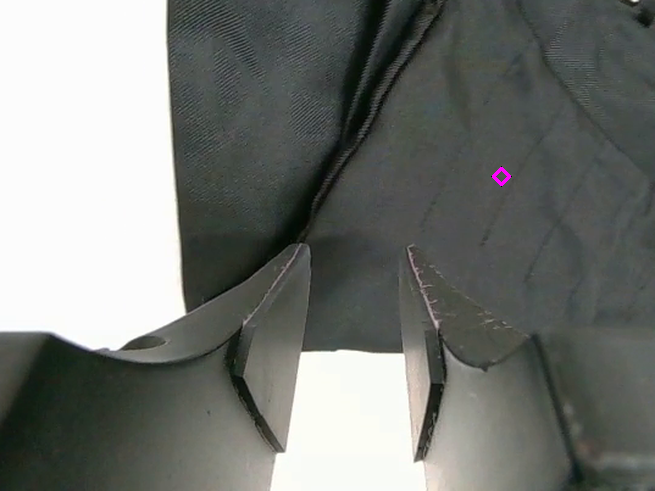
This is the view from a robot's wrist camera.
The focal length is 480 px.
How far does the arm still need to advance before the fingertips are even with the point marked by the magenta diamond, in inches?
2.9

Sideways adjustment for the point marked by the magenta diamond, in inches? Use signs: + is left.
-2.7

